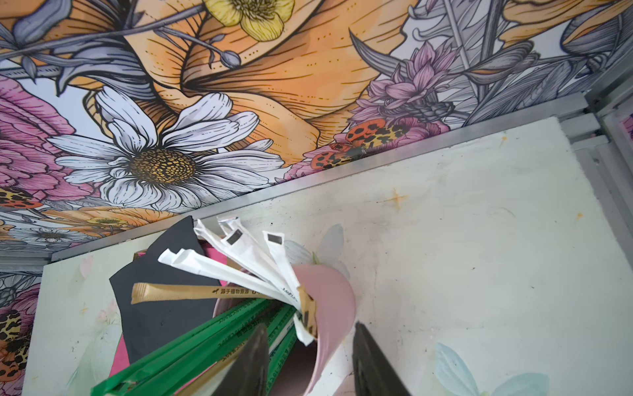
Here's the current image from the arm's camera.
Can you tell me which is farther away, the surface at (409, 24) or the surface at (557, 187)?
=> My answer is the surface at (557, 187).
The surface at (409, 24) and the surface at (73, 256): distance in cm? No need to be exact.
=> That's roughly 84 cm.
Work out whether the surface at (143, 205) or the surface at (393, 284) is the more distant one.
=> I think the surface at (143, 205).
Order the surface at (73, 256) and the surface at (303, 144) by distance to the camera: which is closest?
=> Pretty sure it's the surface at (303, 144).
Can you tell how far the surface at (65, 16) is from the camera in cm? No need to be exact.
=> 14 cm from the camera.
